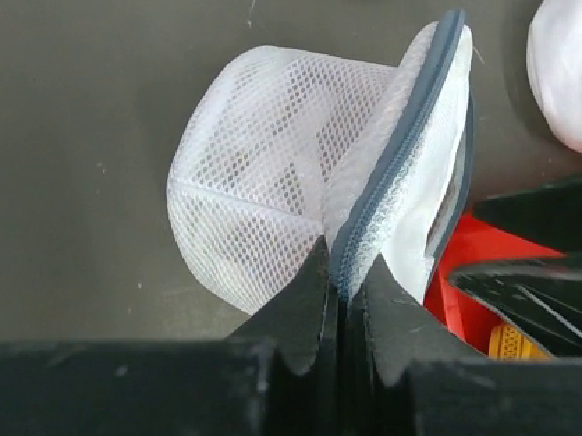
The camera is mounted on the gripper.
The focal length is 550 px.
In this image, the depth of the spot at 482,17 is roughly 470 millimeters.
Between the spot at 334,252 and the spot at 545,167, the nearer to the camera turns out to be the spot at 334,252.
Judging by eye, the spot at 439,298 is 378 millimeters from the camera.
